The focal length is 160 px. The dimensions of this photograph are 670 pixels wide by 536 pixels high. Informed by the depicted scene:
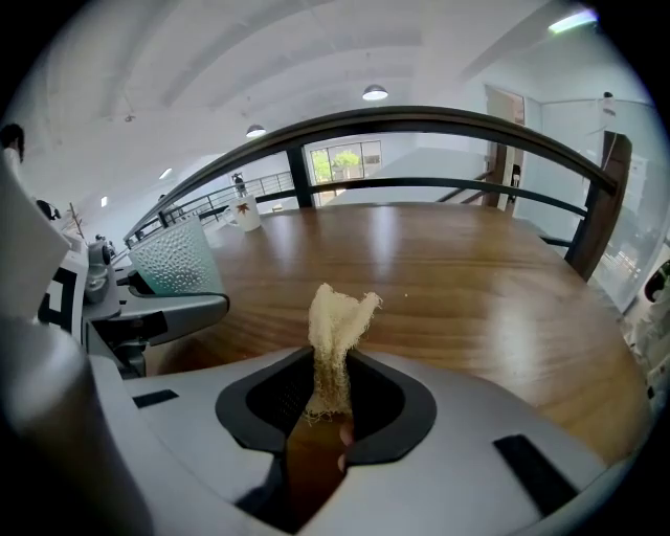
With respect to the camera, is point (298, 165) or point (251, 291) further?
point (298, 165)

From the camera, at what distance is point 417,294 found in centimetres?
15.4

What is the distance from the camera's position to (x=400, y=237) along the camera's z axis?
0.256 m

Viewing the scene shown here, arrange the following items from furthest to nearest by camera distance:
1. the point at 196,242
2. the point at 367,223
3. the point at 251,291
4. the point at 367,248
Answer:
the point at 367,223
the point at 367,248
the point at 251,291
the point at 196,242

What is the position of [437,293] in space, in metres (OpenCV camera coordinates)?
(0.112, 0.027, 0.149)

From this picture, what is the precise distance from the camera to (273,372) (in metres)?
0.067

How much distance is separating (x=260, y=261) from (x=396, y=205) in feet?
1.213

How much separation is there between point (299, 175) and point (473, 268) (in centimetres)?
56.8

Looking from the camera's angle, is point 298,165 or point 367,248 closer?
point 367,248

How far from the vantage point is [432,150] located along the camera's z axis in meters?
1.393

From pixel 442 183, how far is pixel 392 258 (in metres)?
0.438

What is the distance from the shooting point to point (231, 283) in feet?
0.745

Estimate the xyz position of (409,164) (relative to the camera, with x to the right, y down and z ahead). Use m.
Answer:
(0.864, -1.146, 1.463)

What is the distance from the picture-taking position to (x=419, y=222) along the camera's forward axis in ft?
0.964

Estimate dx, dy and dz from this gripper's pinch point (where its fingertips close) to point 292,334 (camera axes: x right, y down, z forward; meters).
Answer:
(-0.030, 0.009, 0.034)

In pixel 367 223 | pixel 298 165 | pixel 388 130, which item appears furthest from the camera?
pixel 298 165

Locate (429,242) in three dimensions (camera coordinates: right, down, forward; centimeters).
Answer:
(15.8, -4.2, 23.0)

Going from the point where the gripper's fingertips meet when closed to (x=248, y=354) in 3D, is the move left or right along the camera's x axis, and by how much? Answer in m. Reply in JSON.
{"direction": "left", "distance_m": 0.070}

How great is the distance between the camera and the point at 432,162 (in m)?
1.403

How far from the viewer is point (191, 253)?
10.9 cm

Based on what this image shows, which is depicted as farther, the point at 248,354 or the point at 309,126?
the point at 309,126

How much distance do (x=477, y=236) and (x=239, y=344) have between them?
15.38 inches

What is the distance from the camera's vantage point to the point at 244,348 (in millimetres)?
133

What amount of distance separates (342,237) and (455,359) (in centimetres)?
24.6

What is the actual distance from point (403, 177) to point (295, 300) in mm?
524

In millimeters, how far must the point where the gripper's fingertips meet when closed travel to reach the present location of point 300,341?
35

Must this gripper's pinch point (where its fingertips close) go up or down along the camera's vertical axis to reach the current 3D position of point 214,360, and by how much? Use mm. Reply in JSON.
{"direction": "down", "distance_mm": 38}
